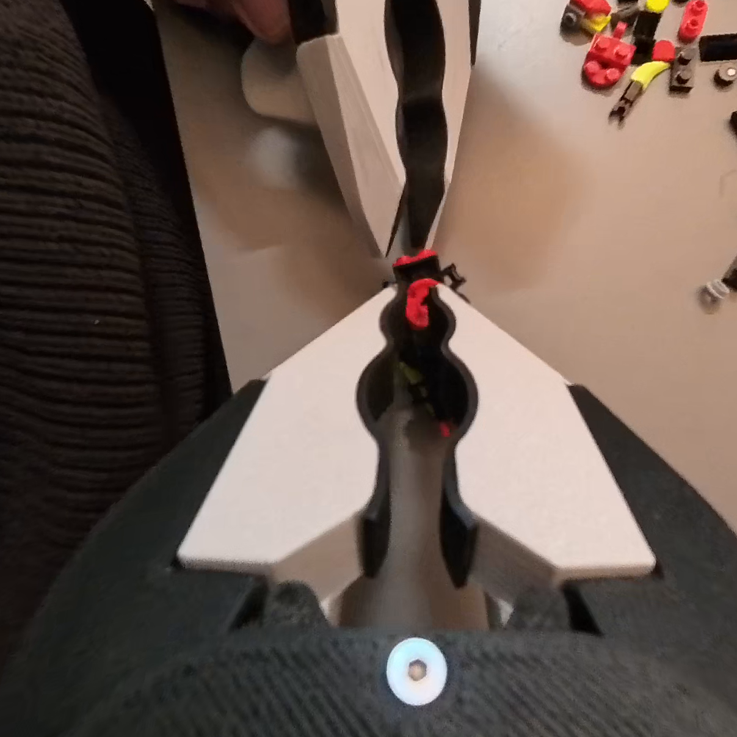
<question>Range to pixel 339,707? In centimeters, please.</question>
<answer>about 5.0 cm</answer>
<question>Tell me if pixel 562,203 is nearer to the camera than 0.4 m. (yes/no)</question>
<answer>yes</answer>
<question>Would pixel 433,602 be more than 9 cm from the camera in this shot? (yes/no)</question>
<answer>yes</answer>
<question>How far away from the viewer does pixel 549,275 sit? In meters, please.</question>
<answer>about 0.176 m</answer>
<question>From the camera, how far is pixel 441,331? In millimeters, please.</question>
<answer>about 120 mm</answer>
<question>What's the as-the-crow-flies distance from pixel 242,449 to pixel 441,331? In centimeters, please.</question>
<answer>about 5.8 cm</answer>
